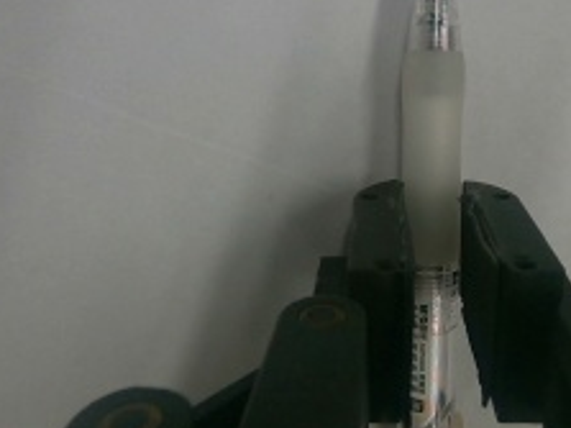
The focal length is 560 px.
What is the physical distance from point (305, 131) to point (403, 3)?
0.030 m

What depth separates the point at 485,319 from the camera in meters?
0.078

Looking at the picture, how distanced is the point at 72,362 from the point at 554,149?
104 mm

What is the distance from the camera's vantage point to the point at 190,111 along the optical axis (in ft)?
0.344

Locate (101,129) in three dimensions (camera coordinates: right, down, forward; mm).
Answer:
(-32, -15, 104)

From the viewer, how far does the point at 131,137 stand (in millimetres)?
105

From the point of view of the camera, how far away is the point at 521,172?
0.112 meters

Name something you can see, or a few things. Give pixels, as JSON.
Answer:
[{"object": "clear pen", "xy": [431, 108]}]

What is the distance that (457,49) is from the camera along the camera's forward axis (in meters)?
0.085

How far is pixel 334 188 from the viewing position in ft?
0.359

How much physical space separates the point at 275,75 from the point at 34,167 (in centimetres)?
4.5

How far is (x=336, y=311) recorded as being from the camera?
7.2 centimetres

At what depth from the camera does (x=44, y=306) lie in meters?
0.110

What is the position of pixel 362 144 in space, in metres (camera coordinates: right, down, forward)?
(0.015, -0.013, 0.105)

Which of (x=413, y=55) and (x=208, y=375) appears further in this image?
(x=208, y=375)
